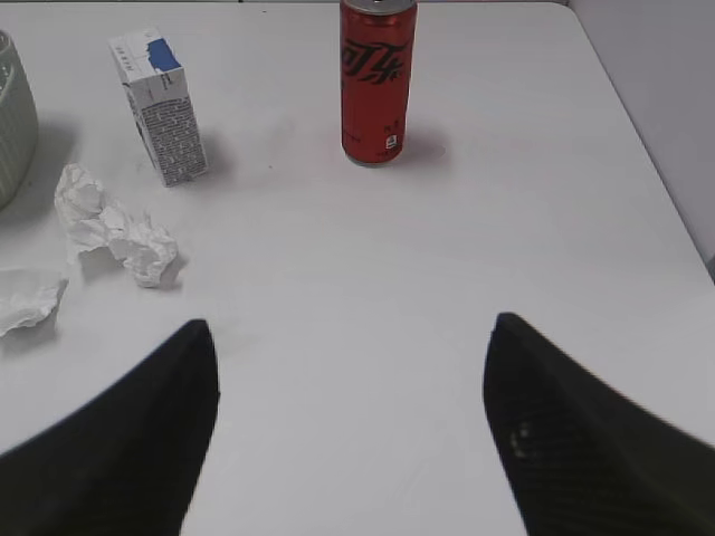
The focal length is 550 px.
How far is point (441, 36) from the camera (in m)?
0.609
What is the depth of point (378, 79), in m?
0.409
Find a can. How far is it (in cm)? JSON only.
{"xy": [378, 80], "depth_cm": 41.0}
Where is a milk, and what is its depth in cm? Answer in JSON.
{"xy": [160, 105], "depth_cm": 40.4}
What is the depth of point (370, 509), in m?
0.309
